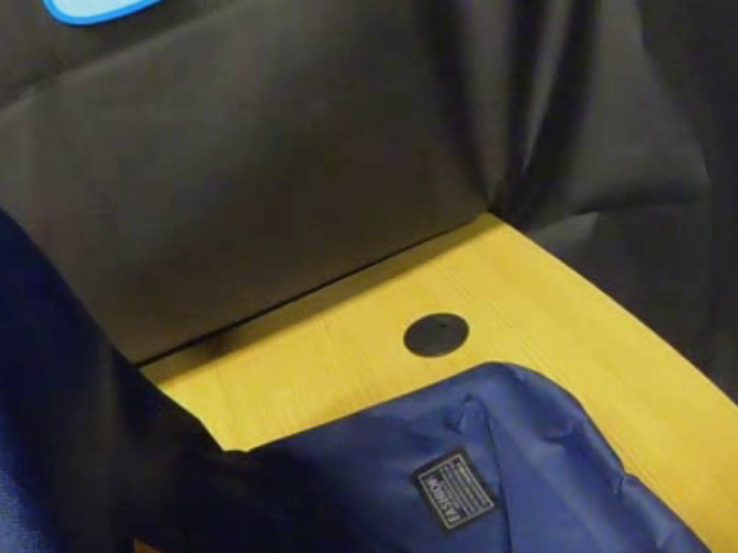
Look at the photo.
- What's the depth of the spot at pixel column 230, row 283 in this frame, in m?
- 0.484 meters.
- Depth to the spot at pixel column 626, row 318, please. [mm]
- 448 millimeters.
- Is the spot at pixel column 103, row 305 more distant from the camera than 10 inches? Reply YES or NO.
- YES.
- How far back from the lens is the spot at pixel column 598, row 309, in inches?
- 18.4 inches.
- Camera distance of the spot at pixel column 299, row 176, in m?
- 0.462 meters.
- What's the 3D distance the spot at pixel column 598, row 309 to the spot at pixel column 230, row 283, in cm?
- 30.8 centimeters.
